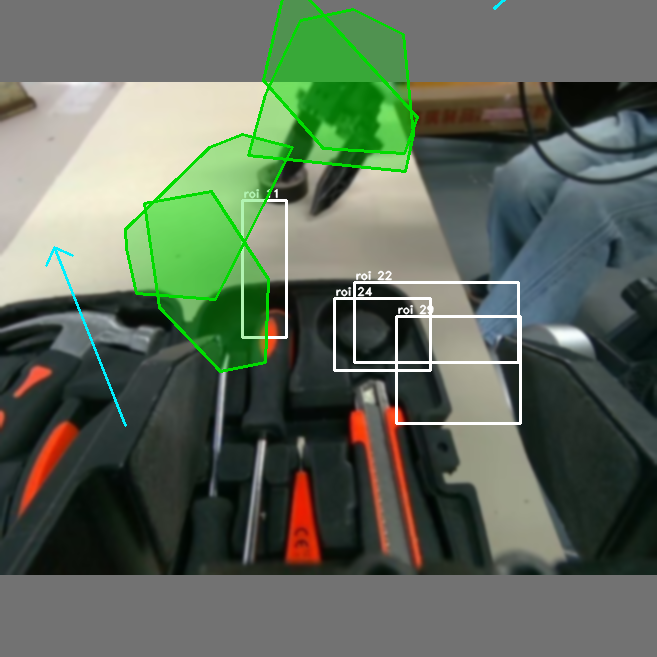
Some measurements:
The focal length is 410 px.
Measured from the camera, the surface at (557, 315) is 0.82 metres away.
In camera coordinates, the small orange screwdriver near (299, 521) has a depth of 0.18 metres.
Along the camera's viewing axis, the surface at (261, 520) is 0.19 metres out.
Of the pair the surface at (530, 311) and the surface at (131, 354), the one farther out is the surface at (530, 311).
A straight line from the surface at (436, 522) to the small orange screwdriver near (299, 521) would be 0.06 metres long.
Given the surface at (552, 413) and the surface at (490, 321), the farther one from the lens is the surface at (490, 321).
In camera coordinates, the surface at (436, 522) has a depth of 0.18 metres.
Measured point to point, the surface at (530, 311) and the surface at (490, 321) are 0.09 metres apart.
